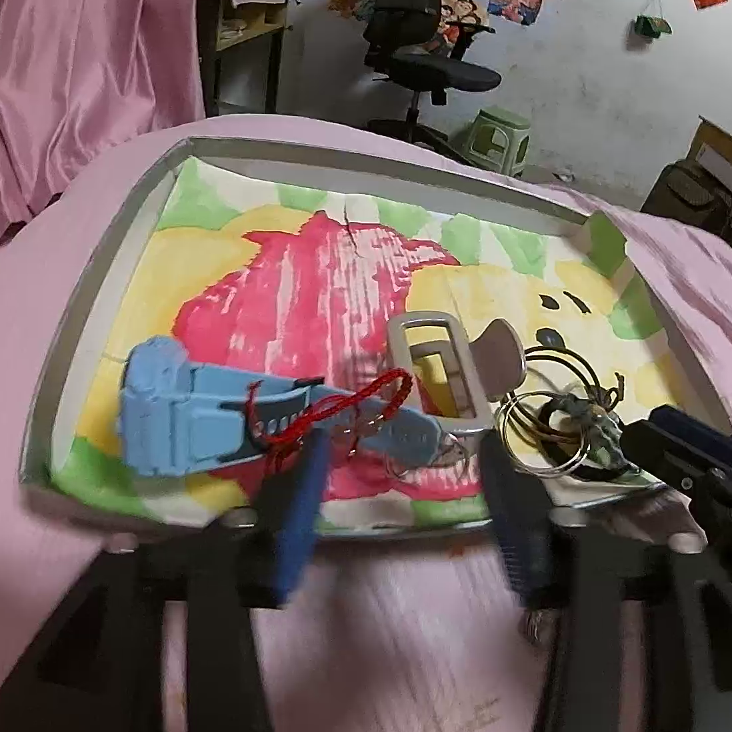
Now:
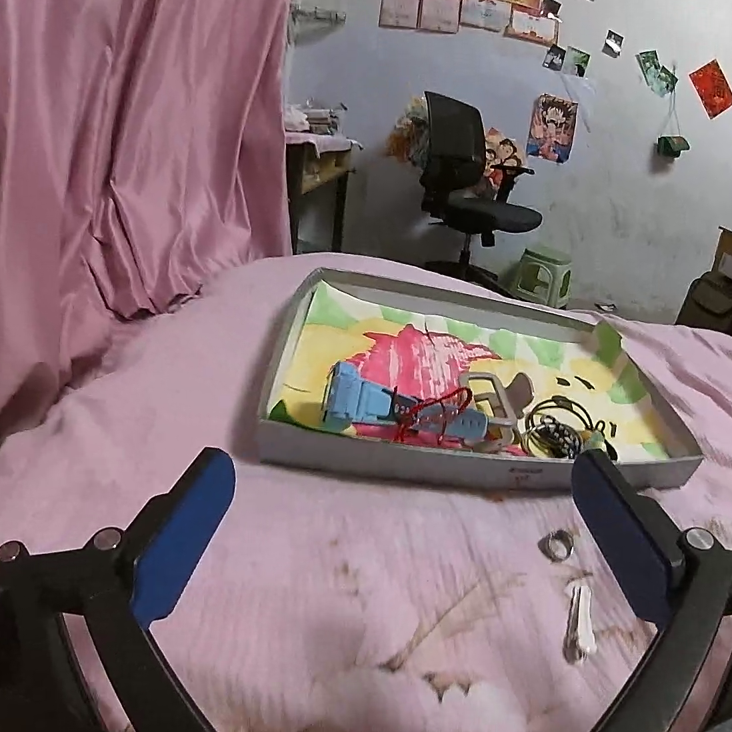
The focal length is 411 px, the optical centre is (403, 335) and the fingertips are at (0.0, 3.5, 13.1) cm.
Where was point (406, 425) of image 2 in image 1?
[282, 454]
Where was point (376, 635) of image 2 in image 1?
out of view
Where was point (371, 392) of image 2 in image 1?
[194, 419]
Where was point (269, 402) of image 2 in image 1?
[54, 431]
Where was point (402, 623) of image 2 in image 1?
out of view
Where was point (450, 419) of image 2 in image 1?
[367, 432]
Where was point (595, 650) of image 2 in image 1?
out of view
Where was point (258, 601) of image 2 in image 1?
out of view
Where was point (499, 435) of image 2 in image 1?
[460, 450]
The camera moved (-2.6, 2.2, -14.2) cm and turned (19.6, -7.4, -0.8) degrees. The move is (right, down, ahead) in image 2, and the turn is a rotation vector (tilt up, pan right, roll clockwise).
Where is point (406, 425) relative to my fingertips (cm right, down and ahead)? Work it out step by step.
Same point in image 1: (282, 454)
Lens distortion: small
Without the rotation = (282, 454) rotated by (-19.6, 7.4, 0.8) degrees = (319, 622)
Parallax in y = 622 - 425 = 197 px
Pixels from centre = 622 - 335 = 287 px
Depth = (focal length * move down - pixels from centre * move ahead) / parallax = (411 * 2.2 - 287 * (-14.2)) / 197 = (904.2 - (-4075.4)) / 197 = 4979.6 / 197 = 25.3 cm
Right of the camera = (x - centre x) * depth / focal length = (406 - 403) * 25.3 / 411 = 0.2 cm
Down from the camera = (y - centre y) * depth / focal length = (425 - 335) * 25.3 / 411 = 5.5 cm
Offset = (right, down, depth) - fingertips = (0.2, 5.5, 25.3) - (0.0, 3.5, 13.1) = (0.2, 2.0, 12.2) cm
Would closing now pinch that exact spot? no
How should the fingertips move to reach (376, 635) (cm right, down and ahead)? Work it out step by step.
Same point in image 1: out of view, so can't triangulate
Depth: about 13.6 cm
Right of the camera: about -1.1 cm
Down from the camera: about 12.4 cm
Offset = (right, down, depth) - fingertips = (-1.1, 12.4, 13.6) - (0.0, 3.5, 13.1) = (-1.1, 8.9, 0.5) cm
Would closing now pinch that exact spot? no
